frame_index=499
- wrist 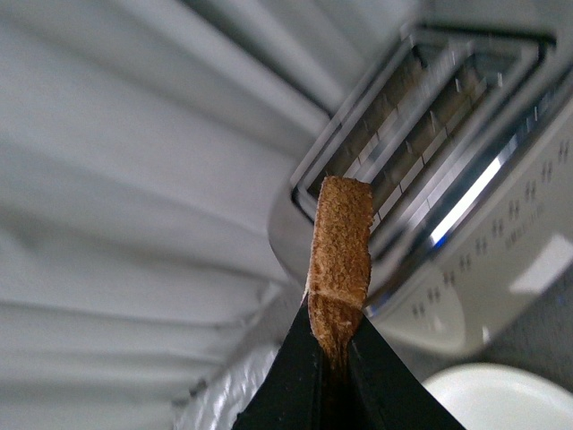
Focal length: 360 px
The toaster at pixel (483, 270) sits 22 cm from the camera.
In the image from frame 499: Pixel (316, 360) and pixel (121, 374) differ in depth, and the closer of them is pixel (316, 360).
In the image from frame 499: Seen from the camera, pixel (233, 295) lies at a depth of 49 cm.
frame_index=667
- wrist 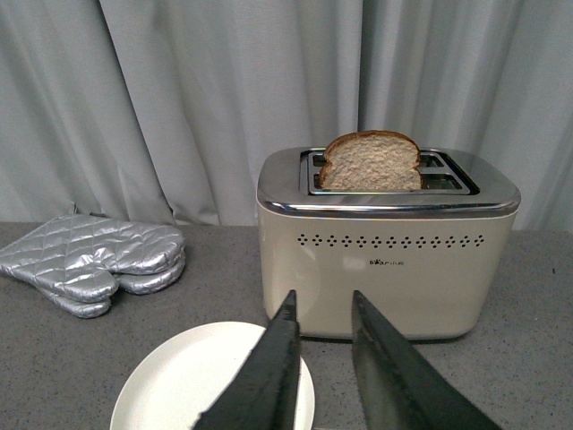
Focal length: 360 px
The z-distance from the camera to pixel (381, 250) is 33 cm.
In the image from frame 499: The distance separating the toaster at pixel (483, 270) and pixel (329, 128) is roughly 15 cm.
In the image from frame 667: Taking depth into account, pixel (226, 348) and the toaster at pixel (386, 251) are 21 cm apart.
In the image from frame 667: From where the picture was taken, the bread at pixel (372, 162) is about 34 cm away.
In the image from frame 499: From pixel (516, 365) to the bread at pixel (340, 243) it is 29 cm.
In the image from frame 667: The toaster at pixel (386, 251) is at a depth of 33 cm.
